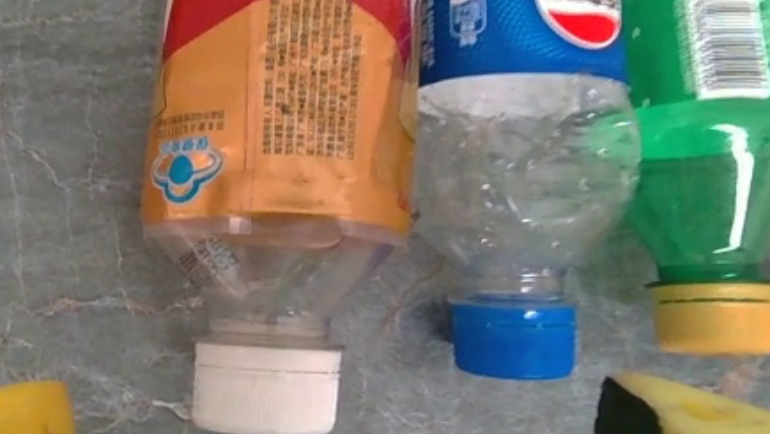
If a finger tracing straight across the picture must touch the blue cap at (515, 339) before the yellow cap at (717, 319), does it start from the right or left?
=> left
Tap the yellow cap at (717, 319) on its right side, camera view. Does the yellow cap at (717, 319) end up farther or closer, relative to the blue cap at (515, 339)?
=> closer
